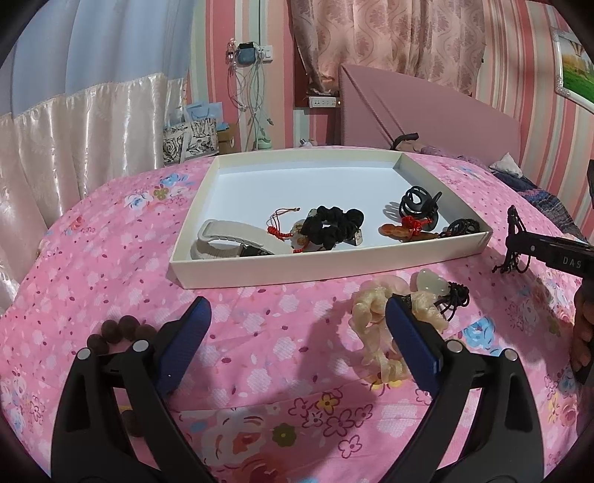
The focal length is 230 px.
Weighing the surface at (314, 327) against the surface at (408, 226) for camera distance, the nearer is the surface at (314, 327).
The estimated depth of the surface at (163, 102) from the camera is 0.496 meters.
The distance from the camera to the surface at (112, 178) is 0.449 meters.
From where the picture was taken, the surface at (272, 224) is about 0.242 meters away.
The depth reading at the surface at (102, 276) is 0.172 meters.
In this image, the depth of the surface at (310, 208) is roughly 0.269 meters.
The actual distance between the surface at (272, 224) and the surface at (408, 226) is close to 0.144 meters.
